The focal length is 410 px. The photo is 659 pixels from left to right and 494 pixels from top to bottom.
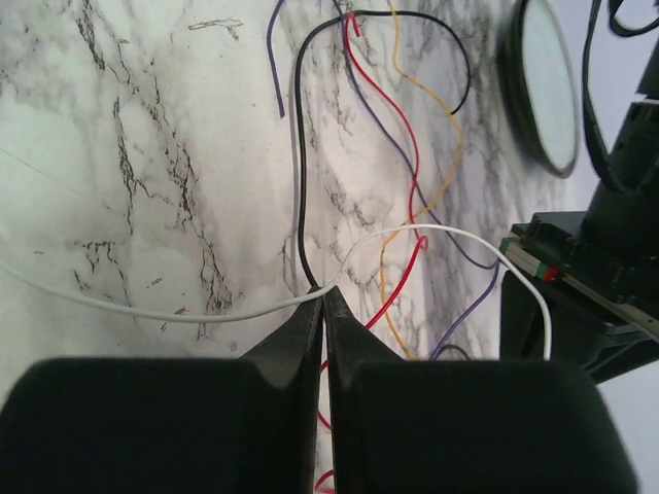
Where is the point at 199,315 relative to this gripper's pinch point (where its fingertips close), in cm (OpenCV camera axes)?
(-4.5, 0.7, 0.5)

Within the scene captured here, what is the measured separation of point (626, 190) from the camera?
0.156 meters

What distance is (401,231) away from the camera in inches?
10.05

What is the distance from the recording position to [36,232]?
0.119 meters

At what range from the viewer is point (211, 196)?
162mm

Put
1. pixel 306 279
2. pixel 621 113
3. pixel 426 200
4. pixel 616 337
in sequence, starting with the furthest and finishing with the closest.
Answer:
pixel 621 113 > pixel 426 200 > pixel 306 279 > pixel 616 337

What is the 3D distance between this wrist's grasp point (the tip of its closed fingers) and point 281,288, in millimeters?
38

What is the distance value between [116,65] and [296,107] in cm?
8.3

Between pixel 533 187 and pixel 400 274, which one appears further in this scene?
pixel 533 187

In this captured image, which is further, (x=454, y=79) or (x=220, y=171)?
(x=454, y=79)

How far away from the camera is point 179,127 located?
0.507 ft

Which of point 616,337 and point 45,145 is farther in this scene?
point 616,337

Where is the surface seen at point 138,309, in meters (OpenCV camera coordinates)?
(-0.066, 0.020, 0.137)

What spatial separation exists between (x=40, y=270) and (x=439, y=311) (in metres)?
0.230

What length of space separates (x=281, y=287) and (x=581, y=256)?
127 millimetres

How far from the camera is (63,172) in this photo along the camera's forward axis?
0.125m

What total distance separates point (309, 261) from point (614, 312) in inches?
5.01

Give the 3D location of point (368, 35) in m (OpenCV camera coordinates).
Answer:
(0.023, -0.133, 0.250)

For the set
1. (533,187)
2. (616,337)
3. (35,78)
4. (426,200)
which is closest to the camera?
(35,78)

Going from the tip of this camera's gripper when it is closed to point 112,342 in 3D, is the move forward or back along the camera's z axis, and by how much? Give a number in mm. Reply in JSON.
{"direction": "back", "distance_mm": 18}

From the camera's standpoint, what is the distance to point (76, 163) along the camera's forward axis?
128 mm

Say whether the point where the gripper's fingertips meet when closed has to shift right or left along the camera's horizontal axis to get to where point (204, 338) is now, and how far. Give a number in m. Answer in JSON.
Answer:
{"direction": "left", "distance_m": 0.043}

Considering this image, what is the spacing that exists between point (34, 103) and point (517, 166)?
41.3 cm

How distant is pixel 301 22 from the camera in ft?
0.683

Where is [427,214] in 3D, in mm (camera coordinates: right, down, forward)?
(67, -24, 281)

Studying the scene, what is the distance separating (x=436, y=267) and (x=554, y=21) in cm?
37.9

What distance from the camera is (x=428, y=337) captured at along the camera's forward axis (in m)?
0.267
